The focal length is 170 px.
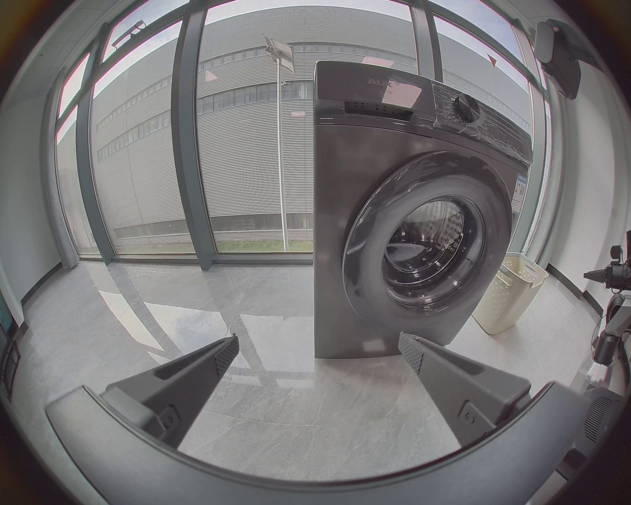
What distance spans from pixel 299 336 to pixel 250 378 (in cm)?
26.0

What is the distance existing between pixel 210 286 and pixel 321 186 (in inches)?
39.17

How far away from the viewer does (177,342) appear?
1.901ft

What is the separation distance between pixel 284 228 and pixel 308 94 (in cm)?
83.4

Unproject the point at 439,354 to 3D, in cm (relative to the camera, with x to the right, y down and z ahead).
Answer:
(5.5, 4.5, 5.7)

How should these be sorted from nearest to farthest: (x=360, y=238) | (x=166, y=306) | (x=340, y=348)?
1. (x=360, y=238)
2. (x=340, y=348)
3. (x=166, y=306)

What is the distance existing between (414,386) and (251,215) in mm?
1231

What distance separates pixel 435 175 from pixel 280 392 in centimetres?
74.1

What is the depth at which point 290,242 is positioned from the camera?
3.867 feet

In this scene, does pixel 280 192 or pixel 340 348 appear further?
pixel 280 192

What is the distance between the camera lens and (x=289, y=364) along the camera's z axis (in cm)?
56.0

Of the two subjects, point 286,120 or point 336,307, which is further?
point 286,120

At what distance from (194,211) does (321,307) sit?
3.322 ft

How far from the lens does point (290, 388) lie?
1.568 ft

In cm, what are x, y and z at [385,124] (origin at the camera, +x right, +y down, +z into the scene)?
(11.7, -21.3, 23.2)

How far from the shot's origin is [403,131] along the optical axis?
0.770ft

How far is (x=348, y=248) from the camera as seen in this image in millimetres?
333

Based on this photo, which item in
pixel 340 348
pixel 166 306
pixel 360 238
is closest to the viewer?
pixel 360 238

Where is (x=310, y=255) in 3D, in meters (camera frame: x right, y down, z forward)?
(-0.036, 0.032, 1.190)

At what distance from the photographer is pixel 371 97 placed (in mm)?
205

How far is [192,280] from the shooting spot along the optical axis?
0.99 meters

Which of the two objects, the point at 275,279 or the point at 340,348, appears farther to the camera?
the point at 275,279

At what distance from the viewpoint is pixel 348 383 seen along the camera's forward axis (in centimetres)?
49.3
